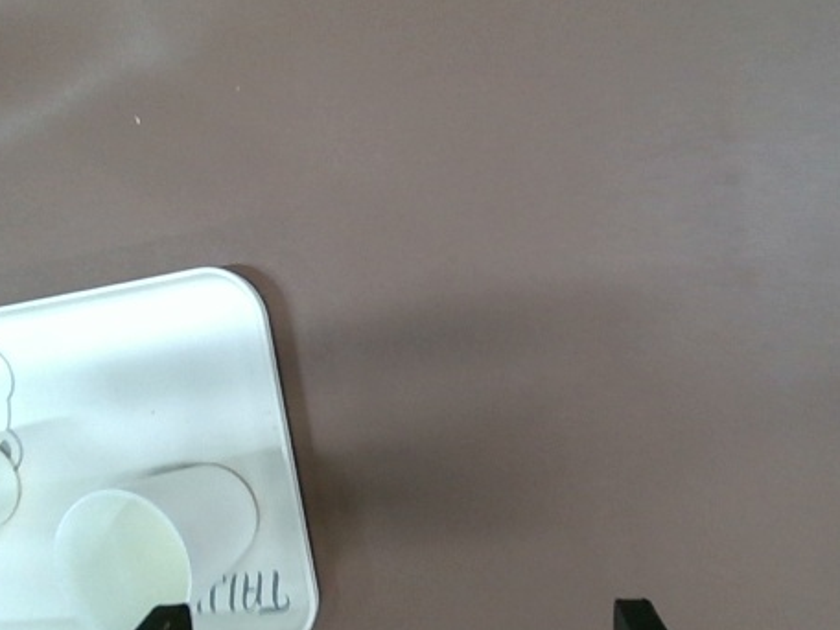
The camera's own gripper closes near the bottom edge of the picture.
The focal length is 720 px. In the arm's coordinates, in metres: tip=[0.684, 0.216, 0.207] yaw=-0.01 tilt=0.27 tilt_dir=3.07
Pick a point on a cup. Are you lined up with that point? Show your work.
Cup: at (144, 544)
Where the gripper would land: (532, 428)
Offset right in the picture ≈ -0.190 m
Offset up in the picture ≈ -0.056 m
Picture right, in the arm's axes = (cos(yaw), sin(yaw)) = (cos(-0.01), sin(-0.01)) = (1.000, -0.010)
Picture up, in the arm's axes = (-sin(yaw), cos(yaw)) = (0.010, 1.000)
Move = offset right × picture right + offset up × picture up = -0.190 × (1.000, -0.010) + (-0.056) × (0.010, 1.000) = (-0.191, -0.054) m
Goal = tip + move = (0.684, 0.216) + (-0.191, -0.054) = (0.493, 0.162) m
Distance to move = √((-0.191)² + (-0.054)²) = 0.198 m
Lined up (within 0.02 m)? 0.198 ≥ 0.02, so no
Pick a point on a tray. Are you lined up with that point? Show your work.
Tray: at (111, 385)
Where the gripper would land: (532, 428)
Offset right in the picture ≈ -0.250 m
Offset up in the picture ≈ 0.016 m
Picture right, in the arm's axes = (cos(yaw), sin(yaw)) = (cos(-0.01), sin(-0.01)) = (1.000, -0.010)
Picture up, in the arm's axes = (-sin(yaw), cos(yaw)) = (0.010, 1.000)
Move = offset right × picture right + offset up × picture up = -0.250 × (1.000, -0.010) + 0.016 × (0.010, 1.000) = (-0.250, 0.018) m
Goal = tip + move = (0.684, 0.216) + (-0.250, 0.018) = (0.434, 0.234) m
Distance to move = √((-0.250)² + 0.018²) = 0.251 m
Lined up (within 0.02 m)? 0.251 ≥ 0.02, so no
